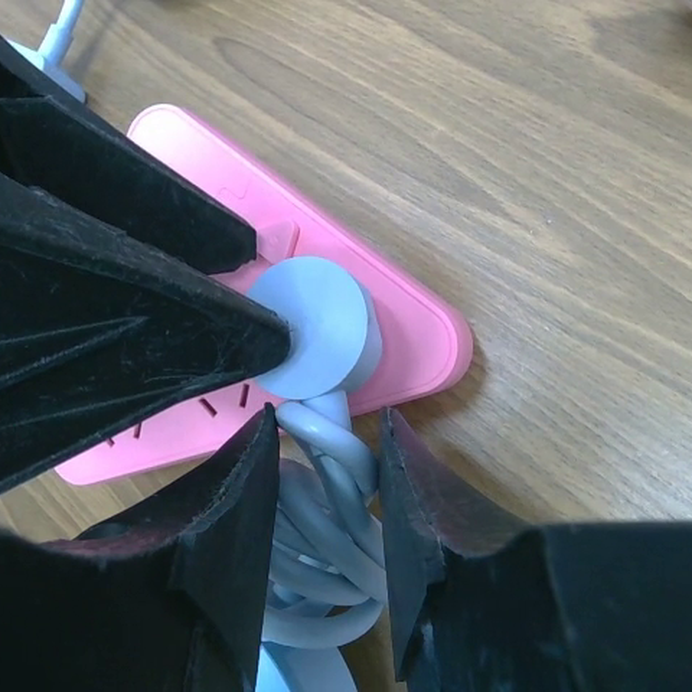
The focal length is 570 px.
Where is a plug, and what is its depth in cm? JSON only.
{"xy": [312, 325], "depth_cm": 14.3}
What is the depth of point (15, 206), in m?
0.086
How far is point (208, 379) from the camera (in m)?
0.128
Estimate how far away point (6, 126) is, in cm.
12.1
